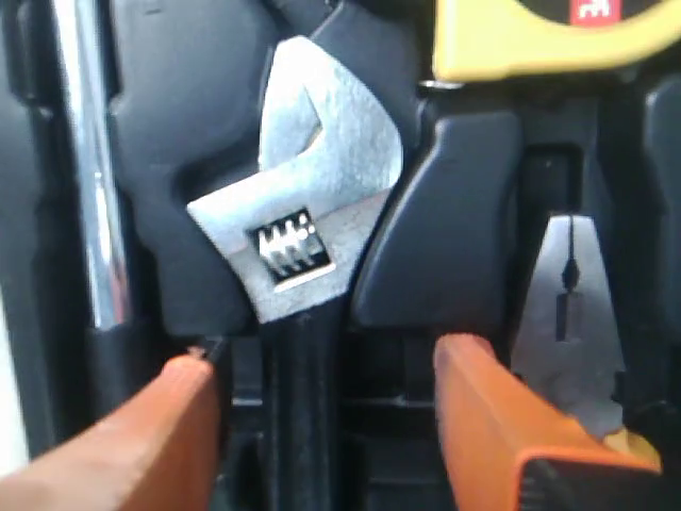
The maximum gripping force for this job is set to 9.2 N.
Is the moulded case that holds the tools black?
Yes, it is black.
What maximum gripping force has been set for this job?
The maximum gripping force has been set to 9.2 N.
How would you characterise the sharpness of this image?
The image is somewhat soft and slightly blurred.
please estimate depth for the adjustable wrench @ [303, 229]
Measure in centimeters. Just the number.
11.2
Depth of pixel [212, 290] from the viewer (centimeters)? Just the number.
11.8
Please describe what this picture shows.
The picture shows hand tools resting in a black moulded case, seen from above with two orange gripper fingers at the lower edge.
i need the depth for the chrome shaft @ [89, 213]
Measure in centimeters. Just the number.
11.9
